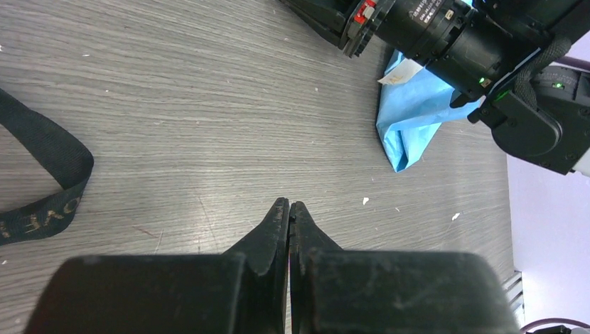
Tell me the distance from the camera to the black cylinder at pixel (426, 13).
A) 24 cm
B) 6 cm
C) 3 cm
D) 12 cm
A
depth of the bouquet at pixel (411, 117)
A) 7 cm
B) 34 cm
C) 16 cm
B
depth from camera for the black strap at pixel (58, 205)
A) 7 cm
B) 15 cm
B
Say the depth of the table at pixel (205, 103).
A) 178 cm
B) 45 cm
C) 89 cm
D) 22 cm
D
